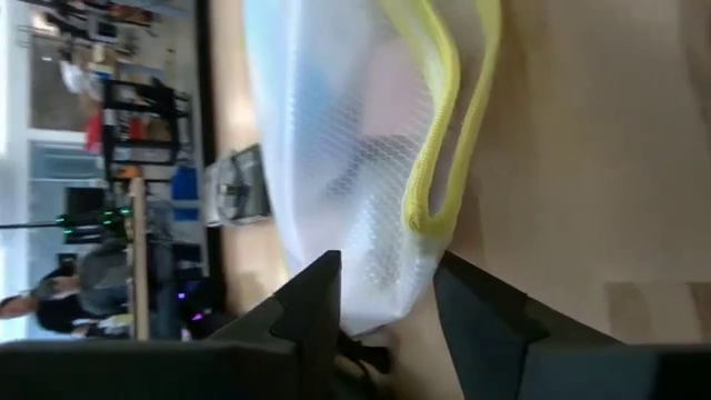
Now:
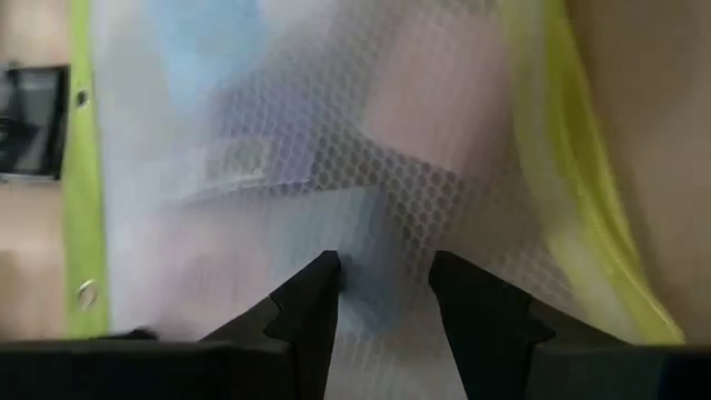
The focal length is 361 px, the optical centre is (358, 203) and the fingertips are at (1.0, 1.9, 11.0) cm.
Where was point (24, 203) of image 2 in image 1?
[252, 236]
